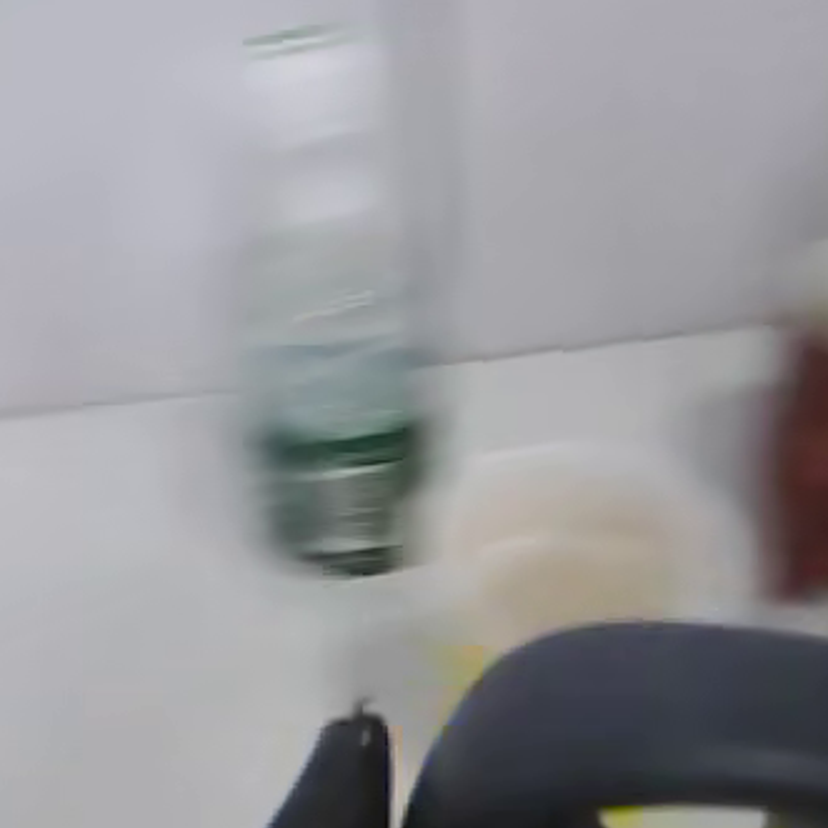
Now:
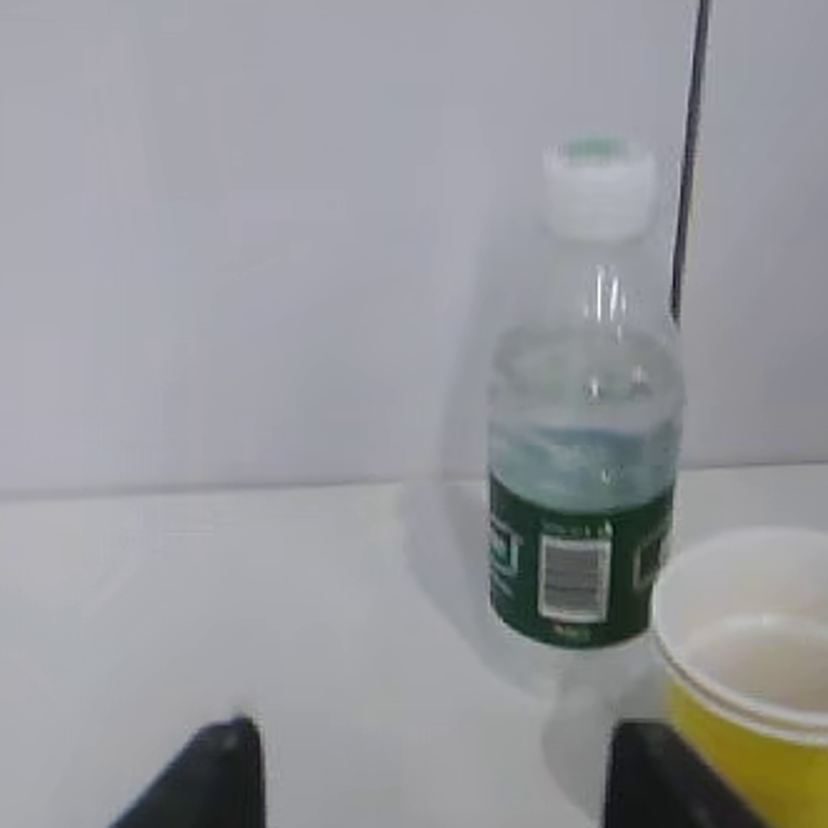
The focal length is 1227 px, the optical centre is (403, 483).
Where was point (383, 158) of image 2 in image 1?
[97, 39]
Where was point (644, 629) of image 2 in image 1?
[419, 552]
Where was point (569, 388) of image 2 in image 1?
[311, 307]
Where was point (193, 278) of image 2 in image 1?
out of view
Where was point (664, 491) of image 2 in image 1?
[431, 407]
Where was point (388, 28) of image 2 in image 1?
out of view
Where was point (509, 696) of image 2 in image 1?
[290, 634]
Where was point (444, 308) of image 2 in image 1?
[192, 207]
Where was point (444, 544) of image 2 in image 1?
[218, 467]
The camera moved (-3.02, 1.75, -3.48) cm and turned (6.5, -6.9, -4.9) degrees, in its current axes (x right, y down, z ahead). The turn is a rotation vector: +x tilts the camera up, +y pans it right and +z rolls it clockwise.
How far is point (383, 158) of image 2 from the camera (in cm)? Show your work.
Same point in image 1: (97, 39)
Lens distortion: small
Without the rotation = (97, 39) rotated by (-6.5, 6.9, 4.9) degrees = (289, 181)
Parallax in x = 289 - 383 = -94 px
Pixels from centre = 289 - 403 = -114 px
Depth = (focal length × move right - pixels from centre × move ahead) / parallax = (1227 × (-3.02) - (-114) × (-3.48)) / (-94) = (-3705.54 - 396.72) / (-94) = -4102.26 / (-94) = 43.6 cm
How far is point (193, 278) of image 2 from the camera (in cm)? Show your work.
Same point in image 1: out of view, so can't triangulate
Estimated depth ≈ 46.6 cm
